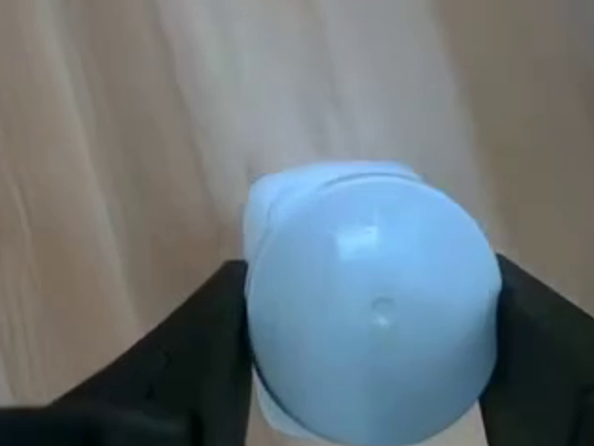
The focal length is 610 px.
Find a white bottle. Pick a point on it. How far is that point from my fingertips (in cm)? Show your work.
Where the fingertips would meet: pixel (339, 288), depth ≈ 10.9 cm
White bottle: pixel (373, 290), depth ≈ 8.3 cm
Forward = object depth - fingertip depth = 8.3 - 10.9 = -2.6 cm
Right of the fingertips ≈ 0.2 cm
Down from the fingertips ≈ -0.4 cm
Straight-line distance = √(forward² + right² + down²) = √((-2.6)² + 0.2² + (-0.4)²) = 2.6 cm
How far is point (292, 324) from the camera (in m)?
0.08
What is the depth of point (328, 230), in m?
0.09
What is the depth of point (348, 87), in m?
0.21
